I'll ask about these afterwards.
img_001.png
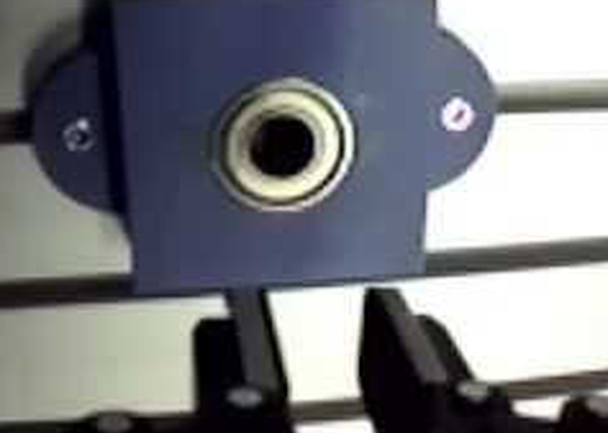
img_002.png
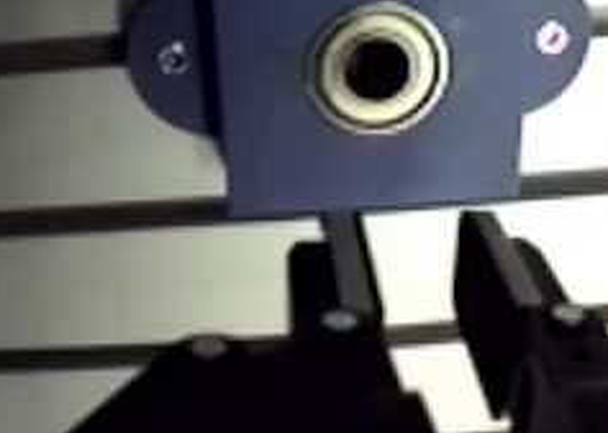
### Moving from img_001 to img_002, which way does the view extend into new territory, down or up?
down

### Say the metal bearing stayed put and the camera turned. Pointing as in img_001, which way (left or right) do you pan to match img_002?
left

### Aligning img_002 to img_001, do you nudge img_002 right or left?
left

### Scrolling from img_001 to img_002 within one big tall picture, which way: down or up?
down

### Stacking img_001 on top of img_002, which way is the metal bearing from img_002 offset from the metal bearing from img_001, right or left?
right

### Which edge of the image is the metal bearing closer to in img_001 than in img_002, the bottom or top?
bottom

